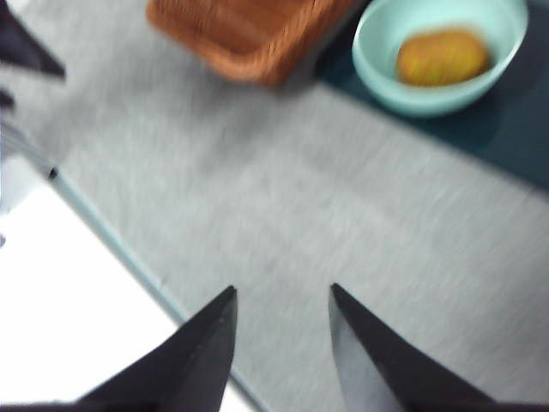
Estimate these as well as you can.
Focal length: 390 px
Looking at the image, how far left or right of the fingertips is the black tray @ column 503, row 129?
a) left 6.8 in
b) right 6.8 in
b
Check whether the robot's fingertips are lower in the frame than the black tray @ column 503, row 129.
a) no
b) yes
b
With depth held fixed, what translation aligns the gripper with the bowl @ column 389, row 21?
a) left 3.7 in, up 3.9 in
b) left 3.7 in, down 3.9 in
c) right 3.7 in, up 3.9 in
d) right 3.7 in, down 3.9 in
c
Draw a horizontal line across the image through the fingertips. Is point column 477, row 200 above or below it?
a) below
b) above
b
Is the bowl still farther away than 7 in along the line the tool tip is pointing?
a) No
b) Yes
b
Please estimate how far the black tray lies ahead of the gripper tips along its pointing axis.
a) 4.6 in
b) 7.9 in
b
